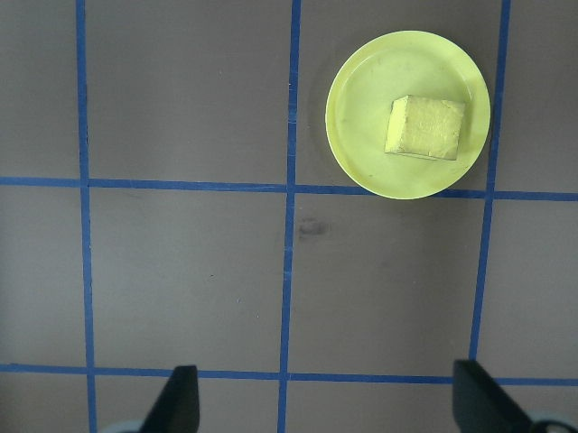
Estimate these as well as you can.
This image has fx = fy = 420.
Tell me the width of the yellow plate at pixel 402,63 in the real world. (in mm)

Just about 184mm.

